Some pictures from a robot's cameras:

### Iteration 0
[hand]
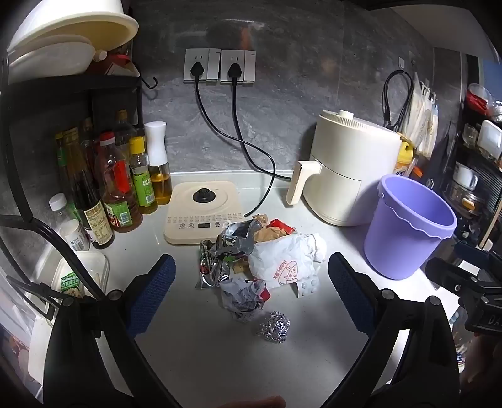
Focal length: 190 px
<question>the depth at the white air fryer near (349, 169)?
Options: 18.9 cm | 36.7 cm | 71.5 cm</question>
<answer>36.7 cm</answer>
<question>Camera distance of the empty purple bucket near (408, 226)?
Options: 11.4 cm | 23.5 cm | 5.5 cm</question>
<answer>23.5 cm</answer>
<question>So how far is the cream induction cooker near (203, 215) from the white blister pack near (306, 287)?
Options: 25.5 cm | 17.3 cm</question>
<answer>25.5 cm</answer>
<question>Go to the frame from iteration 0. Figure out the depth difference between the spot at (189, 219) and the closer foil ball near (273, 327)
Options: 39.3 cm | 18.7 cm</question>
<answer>18.7 cm</answer>

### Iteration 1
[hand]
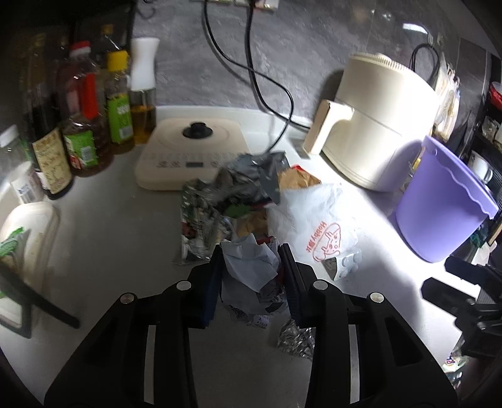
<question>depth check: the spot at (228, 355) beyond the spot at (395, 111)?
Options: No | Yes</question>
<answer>No</answer>
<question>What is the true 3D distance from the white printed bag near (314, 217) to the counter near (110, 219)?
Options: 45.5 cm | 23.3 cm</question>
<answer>23.3 cm</answer>
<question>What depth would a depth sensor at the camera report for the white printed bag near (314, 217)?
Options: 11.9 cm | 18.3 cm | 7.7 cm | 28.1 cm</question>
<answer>18.3 cm</answer>
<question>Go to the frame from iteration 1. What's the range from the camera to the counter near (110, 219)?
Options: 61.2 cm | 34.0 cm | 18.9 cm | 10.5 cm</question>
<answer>18.9 cm</answer>
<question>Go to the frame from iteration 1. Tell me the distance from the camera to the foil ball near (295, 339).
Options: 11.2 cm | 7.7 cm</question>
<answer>11.2 cm</answer>

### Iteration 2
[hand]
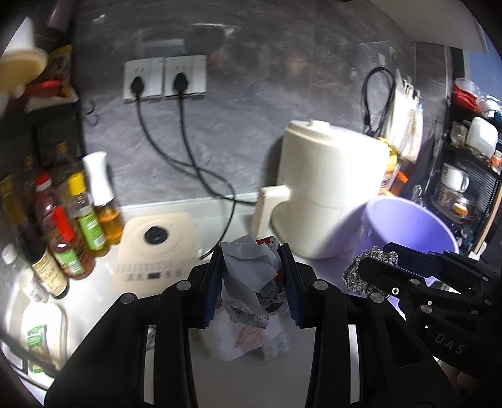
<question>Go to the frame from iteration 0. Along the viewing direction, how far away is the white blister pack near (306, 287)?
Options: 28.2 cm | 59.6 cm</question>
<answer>28.2 cm</answer>

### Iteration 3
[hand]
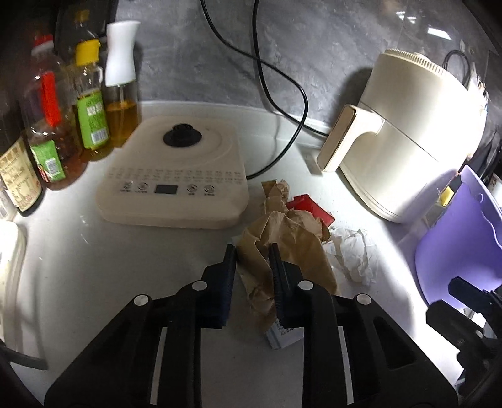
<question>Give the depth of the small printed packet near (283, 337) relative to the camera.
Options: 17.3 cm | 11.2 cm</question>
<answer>11.2 cm</answer>
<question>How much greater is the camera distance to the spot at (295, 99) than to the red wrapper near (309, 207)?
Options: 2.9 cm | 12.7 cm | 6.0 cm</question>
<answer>12.7 cm</answer>
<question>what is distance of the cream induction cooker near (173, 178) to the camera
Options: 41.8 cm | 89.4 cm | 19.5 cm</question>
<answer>19.5 cm</answer>
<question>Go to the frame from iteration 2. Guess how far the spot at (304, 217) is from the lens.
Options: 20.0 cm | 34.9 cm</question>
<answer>34.9 cm</answer>

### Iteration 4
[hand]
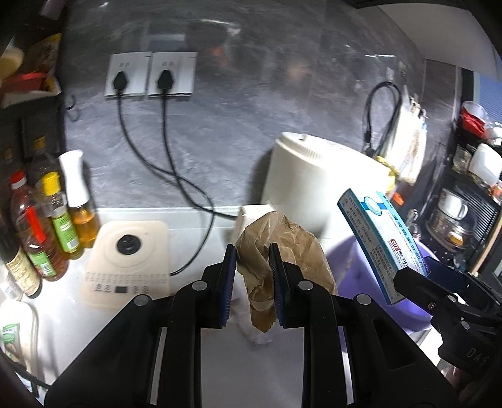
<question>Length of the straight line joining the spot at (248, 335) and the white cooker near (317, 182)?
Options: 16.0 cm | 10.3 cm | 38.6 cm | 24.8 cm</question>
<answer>24.8 cm</answer>

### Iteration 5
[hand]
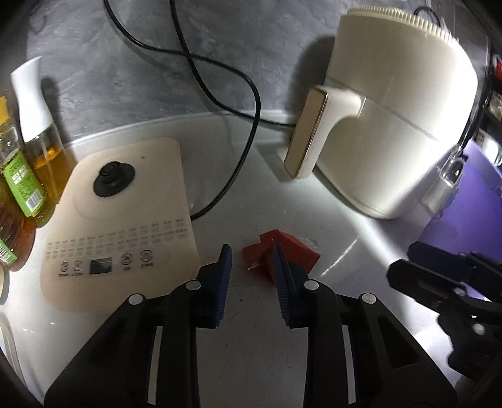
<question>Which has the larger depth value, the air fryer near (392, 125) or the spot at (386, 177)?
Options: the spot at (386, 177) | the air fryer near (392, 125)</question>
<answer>the spot at (386, 177)</answer>
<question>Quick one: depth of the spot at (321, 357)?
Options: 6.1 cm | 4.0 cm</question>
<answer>4.0 cm</answer>
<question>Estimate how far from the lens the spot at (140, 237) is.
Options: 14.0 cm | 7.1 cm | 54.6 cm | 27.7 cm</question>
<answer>14.0 cm</answer>
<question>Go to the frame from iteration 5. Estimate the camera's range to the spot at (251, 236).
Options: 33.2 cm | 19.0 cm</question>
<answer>19.0 cm</answer>
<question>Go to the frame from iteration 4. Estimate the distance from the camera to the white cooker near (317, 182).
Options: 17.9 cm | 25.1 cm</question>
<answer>25.1 cm</answer>
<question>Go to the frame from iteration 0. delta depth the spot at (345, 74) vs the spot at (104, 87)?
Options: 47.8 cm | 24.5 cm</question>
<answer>24.5 cm</answer>
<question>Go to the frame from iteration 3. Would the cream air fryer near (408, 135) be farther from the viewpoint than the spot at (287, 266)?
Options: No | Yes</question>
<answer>Yes</answer>
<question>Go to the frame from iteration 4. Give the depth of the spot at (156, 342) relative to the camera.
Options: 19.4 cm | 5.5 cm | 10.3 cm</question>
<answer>5.5 cm</answer>
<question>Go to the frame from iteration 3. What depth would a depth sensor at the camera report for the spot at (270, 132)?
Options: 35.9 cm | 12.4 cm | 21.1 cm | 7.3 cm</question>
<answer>35.9 cm</answer>
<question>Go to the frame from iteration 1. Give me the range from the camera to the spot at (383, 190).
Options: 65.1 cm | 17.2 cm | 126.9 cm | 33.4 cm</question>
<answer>33.4 cm</answer>
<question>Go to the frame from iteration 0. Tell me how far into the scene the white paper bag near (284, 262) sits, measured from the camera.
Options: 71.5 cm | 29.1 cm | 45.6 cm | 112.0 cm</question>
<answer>29.1 cm</answer>
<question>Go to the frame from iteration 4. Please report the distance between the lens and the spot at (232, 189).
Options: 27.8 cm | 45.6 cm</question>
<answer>45.6 cm</answer>
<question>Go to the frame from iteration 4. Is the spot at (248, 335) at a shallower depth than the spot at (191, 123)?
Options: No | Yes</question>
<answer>Yes</answer>
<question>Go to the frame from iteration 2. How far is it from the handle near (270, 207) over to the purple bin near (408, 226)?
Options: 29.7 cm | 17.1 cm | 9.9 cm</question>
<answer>29.7 cm</answer>
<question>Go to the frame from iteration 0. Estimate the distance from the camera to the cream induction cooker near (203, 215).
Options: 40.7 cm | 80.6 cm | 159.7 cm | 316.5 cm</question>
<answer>40.7 cm</answer>
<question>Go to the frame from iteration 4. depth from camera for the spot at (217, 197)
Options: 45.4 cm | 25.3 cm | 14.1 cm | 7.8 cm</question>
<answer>45.4 cm</answer>
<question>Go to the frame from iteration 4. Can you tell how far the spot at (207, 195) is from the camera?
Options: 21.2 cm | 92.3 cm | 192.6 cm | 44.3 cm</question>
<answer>44.3 cm</answer>
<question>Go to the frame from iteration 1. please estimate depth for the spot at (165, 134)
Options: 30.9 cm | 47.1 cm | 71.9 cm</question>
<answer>30.9 cm</answer>
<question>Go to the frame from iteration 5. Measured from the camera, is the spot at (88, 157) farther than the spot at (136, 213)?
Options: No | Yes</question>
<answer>Yes</answer>
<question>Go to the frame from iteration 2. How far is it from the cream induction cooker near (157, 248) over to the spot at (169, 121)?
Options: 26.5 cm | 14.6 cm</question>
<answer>26.5 cm</answer>
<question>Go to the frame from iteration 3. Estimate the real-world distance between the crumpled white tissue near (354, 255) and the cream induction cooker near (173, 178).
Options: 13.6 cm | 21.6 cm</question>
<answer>21.6 cm</answer>
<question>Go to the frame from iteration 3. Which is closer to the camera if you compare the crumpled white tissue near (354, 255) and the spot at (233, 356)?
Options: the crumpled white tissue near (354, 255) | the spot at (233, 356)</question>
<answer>the spot at (233, 356)</answer>
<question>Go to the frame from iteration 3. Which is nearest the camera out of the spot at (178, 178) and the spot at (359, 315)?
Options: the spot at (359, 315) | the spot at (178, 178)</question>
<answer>the spot at (359, 315)</answer>
